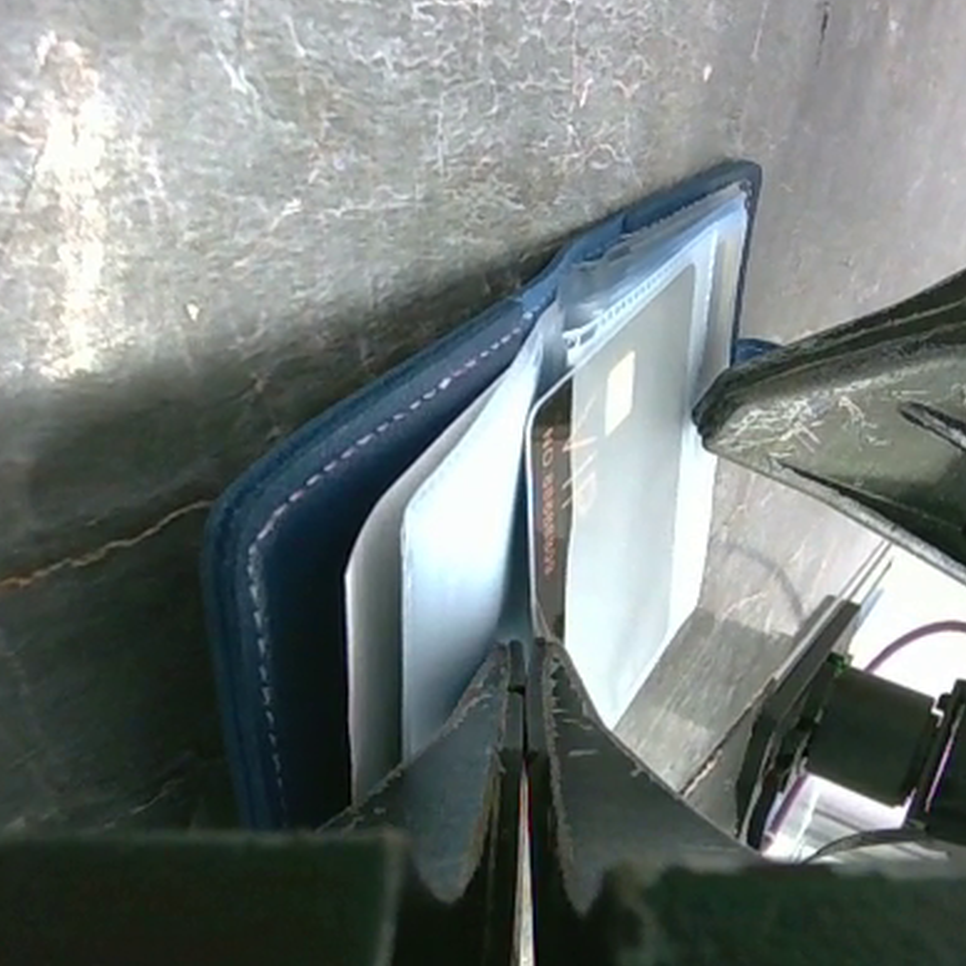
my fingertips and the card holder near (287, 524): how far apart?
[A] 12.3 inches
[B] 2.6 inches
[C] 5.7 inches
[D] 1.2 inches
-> B
